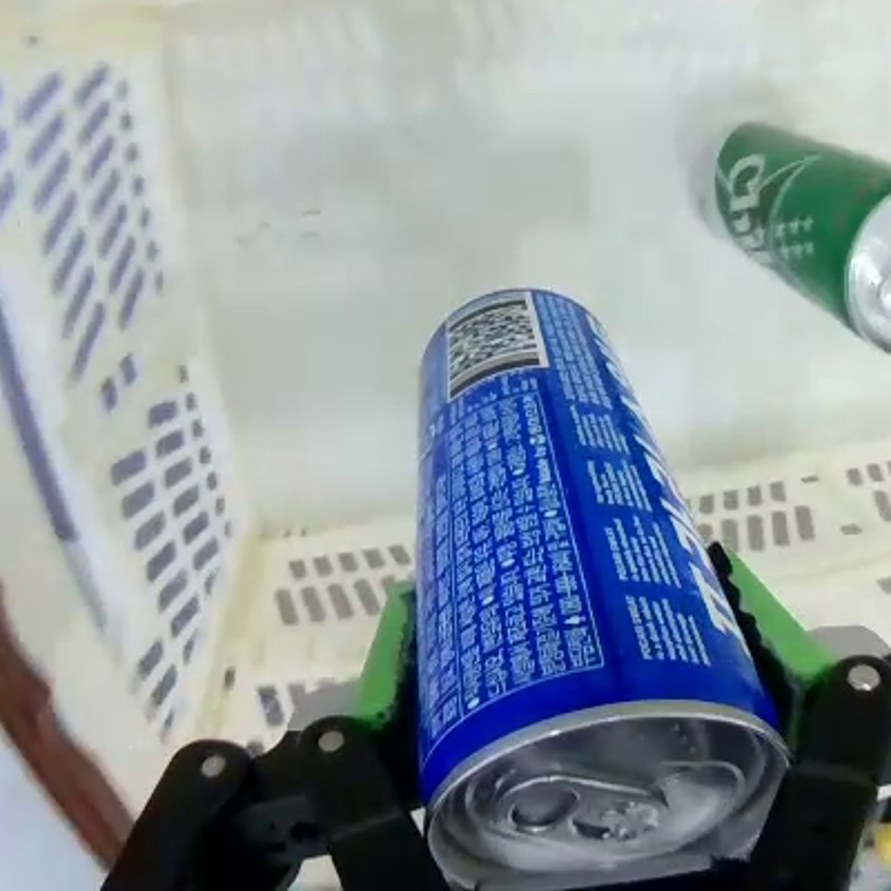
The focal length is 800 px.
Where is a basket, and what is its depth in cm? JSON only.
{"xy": [185, 112], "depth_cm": 27.8}
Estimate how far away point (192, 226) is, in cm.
29.7
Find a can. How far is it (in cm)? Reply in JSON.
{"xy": [600, 733], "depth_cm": 9.2}
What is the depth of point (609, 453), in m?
0.14
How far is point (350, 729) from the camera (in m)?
0.10
